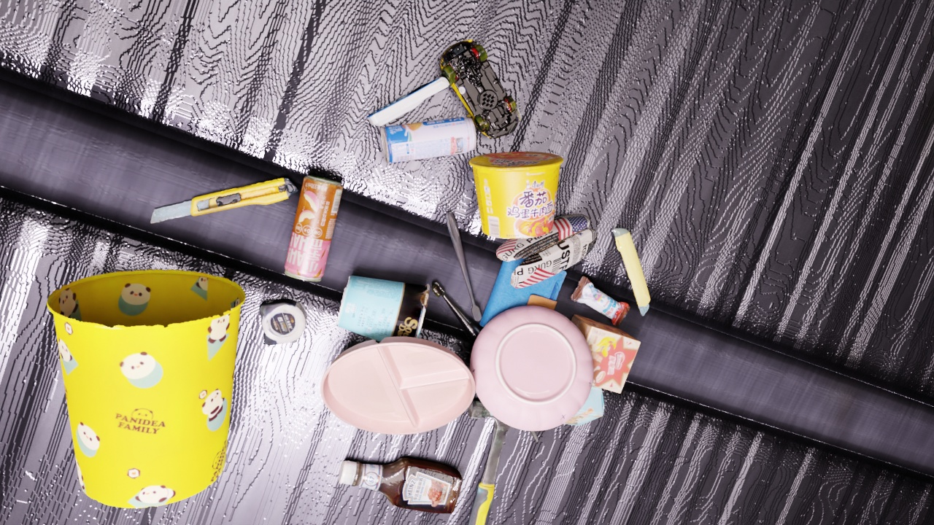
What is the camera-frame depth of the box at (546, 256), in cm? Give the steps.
Opposite edges: (511, 276), (596, 235)
Actual size across the view ≈ 14.6 cm
Size in pixels = √((596 − 511)² + (276 − 235)²) = 94 px
Focal length ≈ 670 px
Distance = focal length × actual size / size in pixels = 670 × 14.6 / 94 = 104.1 cm
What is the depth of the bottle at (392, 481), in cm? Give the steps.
Opposite edges: (340, 472), (460, 490)
Actual size across the view ≈ 19.6 cm
Size in pixels = √((460 − 340)² + (490 − 472)²) = 121 px
Distance = focal length × actual size / size in pixels = 670 × 19.6 / 121 = 108.5 cm
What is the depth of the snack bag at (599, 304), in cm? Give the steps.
Opposite edges: (576, 286), (625, 316)
Actual size across the view ≈ 9.5 cm
Size in pixels = √((625 − 576)² + (316 − 286)²) = 57 px
Distance = focal length × actual size / size in pixels = 670 × 9.5 / 57 = 111.7 cm
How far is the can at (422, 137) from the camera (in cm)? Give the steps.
Opposite edges: (383, 145), (476, 134)
Actual size across the view ≈ 13.9 cm
Size in pixels = √((476 − 383)² + (145 − 134)²) = 94 px
Distance = focal length × actual size / size in pixels = 670 × 13.9 / 94 = 99.1 cm
